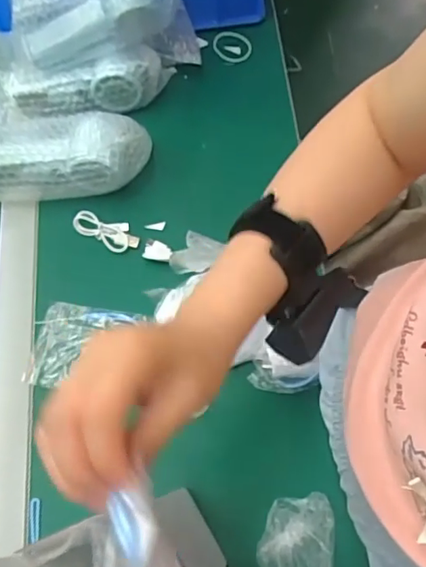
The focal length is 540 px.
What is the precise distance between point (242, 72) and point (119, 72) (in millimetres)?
162

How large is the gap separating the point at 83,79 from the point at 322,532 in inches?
20.30

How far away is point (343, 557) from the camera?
0.479 metres

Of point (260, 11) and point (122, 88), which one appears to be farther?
point (260, 11)

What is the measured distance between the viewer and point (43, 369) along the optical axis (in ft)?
1.676

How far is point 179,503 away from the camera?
0.455m

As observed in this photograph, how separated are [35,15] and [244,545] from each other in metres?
0.560

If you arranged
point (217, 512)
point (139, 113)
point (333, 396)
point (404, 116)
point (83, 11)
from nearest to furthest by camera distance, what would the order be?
point (404, 116), point (333, 396), point (217, 512), point (83, 11), point (139, 113)

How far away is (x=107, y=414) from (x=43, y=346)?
1.089 feet

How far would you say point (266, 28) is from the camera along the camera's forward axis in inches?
26.95

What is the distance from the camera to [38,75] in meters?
0.608

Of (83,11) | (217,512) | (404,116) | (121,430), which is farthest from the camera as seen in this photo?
(83,11)

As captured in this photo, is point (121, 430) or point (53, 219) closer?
point (121, 430)

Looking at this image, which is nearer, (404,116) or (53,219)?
(404,116)

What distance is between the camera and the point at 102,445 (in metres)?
0.209

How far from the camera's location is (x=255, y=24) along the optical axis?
685 mm

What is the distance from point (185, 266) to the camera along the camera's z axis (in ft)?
1.714

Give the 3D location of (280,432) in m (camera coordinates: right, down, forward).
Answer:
(0.064, 0.142, 0.513)

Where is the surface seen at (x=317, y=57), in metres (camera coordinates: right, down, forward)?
(0.310, -0.671, 1.641)

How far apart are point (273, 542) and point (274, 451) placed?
86mm

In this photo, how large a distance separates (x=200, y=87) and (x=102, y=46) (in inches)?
4.85

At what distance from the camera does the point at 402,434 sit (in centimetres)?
29.8

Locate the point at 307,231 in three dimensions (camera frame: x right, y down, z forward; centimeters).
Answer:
(5.6, -3.1, 32.4)
